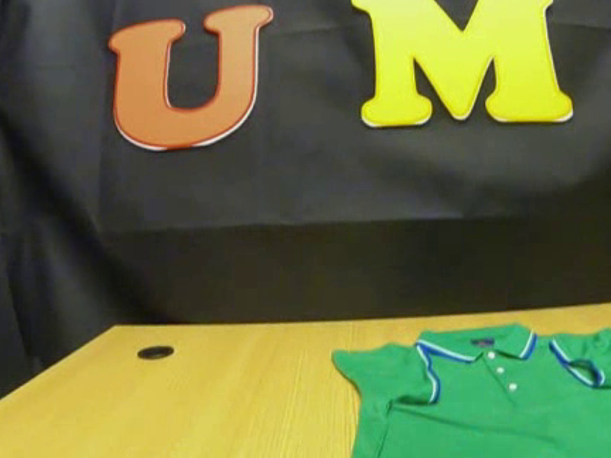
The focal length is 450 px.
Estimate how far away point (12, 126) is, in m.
0.642
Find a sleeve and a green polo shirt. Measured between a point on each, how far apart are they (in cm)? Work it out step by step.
Sleeve: pixel (388, 372), depth ≈ 49.1 cm
Green polo shirt: pixel (526, 407), depth ≈ 38.5 cm
Gap across the image ≈ 12.5 cm
Depth gap = 49.1 − 38.5 = 10.6 cm
Straight-line distance = √(gap across the image² + depth gap²) = √(12.5² + 10.6²) = 16.4 cm
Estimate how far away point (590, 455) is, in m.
0.297
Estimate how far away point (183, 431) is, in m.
0.388
